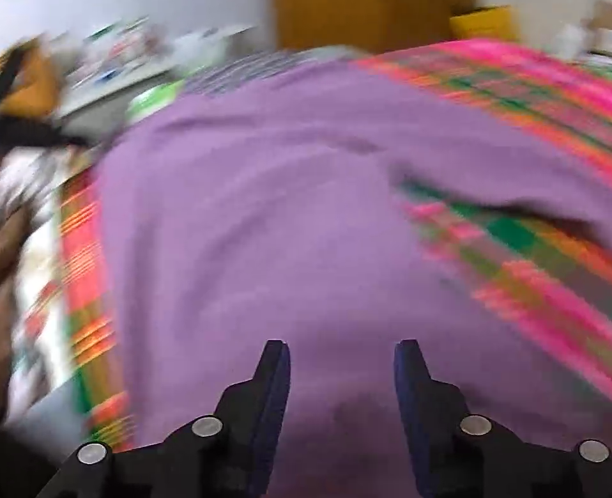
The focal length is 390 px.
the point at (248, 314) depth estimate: 214 mm
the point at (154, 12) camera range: 1434 mm
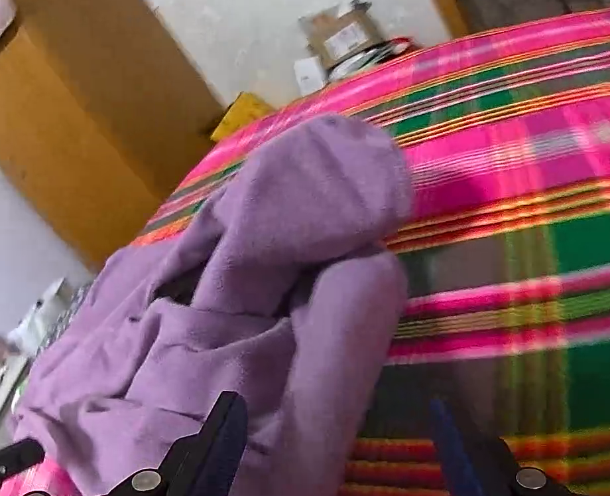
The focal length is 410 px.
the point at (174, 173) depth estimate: 1408 mm
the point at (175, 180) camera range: 1406 mm
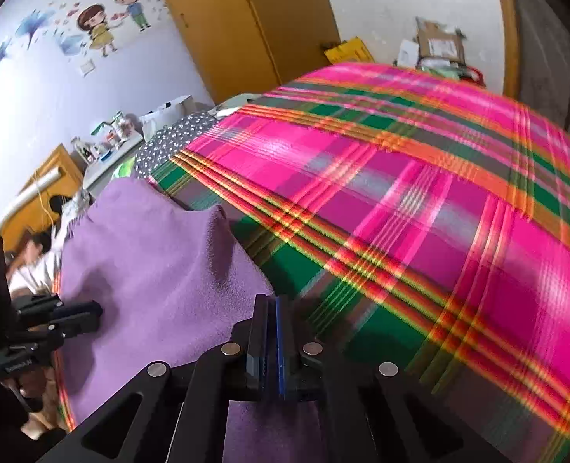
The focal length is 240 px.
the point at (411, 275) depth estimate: 129 mm
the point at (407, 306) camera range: 119 mm
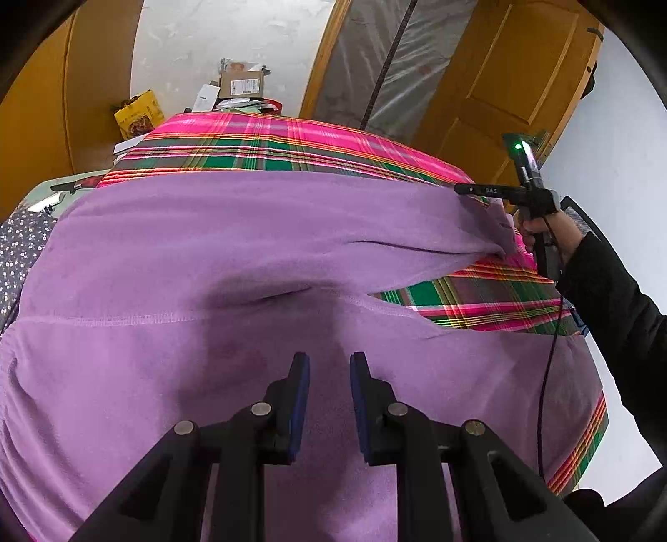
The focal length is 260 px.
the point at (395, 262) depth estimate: 209 mm
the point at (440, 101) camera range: 1187 mm
